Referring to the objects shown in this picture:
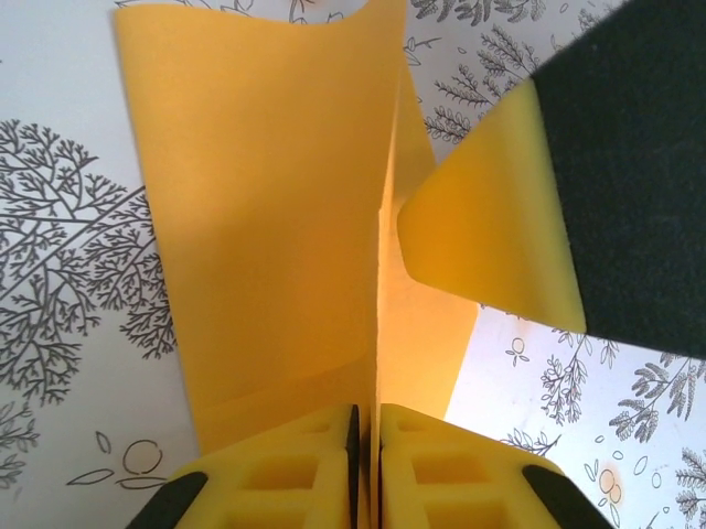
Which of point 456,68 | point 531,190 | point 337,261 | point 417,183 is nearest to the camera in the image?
point 531,190

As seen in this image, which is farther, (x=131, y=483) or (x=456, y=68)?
(x=456, y=68)

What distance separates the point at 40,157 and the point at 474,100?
5.66 inches

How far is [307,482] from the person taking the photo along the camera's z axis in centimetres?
6.9

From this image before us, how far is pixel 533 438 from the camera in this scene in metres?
0.147

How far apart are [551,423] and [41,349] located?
15.4cm

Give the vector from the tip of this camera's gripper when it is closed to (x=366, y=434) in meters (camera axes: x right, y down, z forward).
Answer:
(0.000, 0.000, -0.007)

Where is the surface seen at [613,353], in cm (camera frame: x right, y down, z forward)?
(10.7, 3.7, 17.7)

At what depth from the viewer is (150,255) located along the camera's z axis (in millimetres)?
101

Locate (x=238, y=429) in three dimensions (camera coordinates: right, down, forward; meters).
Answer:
(-0.028, 0.039, 0.102)

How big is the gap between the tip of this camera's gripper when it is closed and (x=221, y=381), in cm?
3.6

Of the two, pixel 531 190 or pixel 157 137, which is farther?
pixel 157 137

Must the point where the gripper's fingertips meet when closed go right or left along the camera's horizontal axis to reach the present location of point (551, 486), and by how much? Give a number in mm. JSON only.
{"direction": "right", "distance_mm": 25}

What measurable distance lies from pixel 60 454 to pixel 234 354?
39 millimetres

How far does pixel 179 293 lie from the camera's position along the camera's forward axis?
10.2 cm

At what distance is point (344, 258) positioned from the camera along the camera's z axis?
0.404 ft

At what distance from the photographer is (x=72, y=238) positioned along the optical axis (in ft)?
0.310

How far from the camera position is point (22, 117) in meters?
0.095

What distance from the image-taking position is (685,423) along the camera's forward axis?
0.629 ft

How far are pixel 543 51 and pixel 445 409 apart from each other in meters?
0.170

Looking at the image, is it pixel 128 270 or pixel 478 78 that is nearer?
pixel 128 270

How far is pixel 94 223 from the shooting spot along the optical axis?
9.7 centimetres

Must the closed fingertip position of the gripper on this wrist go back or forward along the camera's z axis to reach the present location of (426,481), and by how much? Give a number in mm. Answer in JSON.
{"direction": "back", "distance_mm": 24}

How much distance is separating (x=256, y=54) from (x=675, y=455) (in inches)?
8.95

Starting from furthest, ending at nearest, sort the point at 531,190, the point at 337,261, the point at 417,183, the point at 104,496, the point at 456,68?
the point at 456,68
the point at 417,183
the point at 337,261
the point at 104,496
the point at 531,190

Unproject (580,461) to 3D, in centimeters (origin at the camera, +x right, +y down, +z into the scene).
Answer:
(8.2, 7.2, 15.5)
